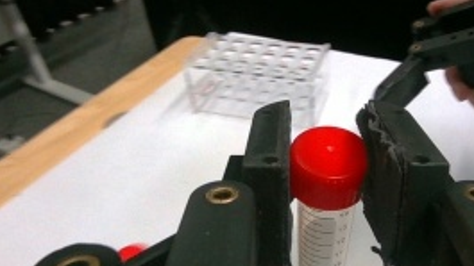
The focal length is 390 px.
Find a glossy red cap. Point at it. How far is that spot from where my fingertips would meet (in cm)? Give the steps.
Where the fingertips would meet: at (324, 147), depth ≈ 11.4 cm
Glossy red cap: at (330, 159), depth ≈ 9.2 cm
Ahead = object depth - fingertip depth = 9.2 - 11.4 = -2.2 cm
Right of the fingertips ≈ -0.1 cm
Down from the fingertips ≈ 0.1 cm
Straight-line distance = √(ahead² + right² + down²) = √((-2.2)² + (-0.1)² + 0.1²) = 2.2 cm
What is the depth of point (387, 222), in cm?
8.3
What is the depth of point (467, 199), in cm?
6.9
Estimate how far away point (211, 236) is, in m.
0.06
